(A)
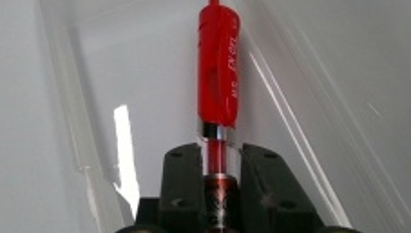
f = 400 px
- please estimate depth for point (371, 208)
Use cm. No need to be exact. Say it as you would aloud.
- Twelve centimetres.
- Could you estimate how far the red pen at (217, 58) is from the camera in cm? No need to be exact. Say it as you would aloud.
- Eleven centimetres.
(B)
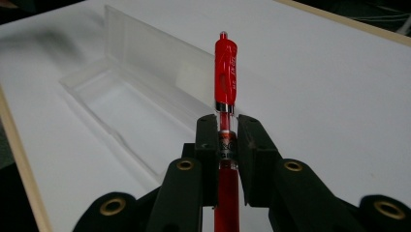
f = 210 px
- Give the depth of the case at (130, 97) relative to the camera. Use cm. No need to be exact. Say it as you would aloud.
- Twenty-eight centimetres.
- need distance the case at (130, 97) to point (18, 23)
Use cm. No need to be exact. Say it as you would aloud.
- Thirty-eight centimetres.
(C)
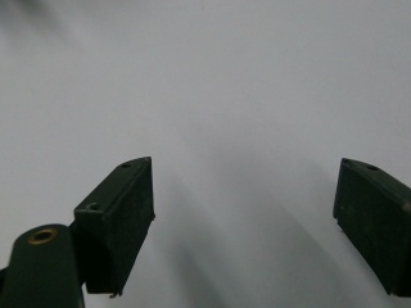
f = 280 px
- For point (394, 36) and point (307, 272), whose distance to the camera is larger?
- Point (394, 36).
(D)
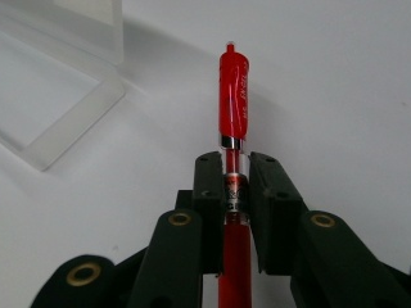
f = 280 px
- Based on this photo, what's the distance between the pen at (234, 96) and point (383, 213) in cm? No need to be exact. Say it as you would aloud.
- Nine centimetres.
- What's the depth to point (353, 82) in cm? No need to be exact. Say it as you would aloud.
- Sixteen centimetres.
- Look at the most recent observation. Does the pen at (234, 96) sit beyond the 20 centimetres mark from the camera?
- Nope.
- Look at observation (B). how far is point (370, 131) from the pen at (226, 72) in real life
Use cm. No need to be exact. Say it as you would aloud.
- Twenty-two centimetres.
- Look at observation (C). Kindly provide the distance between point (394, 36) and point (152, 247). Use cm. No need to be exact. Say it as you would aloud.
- Twenty centimetres.
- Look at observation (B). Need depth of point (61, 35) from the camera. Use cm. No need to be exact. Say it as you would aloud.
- Forty centimetres.
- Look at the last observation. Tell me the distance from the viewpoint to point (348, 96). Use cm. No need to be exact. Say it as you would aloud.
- Sixteen centimetres.
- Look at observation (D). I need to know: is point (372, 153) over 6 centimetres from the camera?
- Yep.
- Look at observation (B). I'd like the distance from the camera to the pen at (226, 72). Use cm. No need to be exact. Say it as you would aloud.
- Ten centimetres.
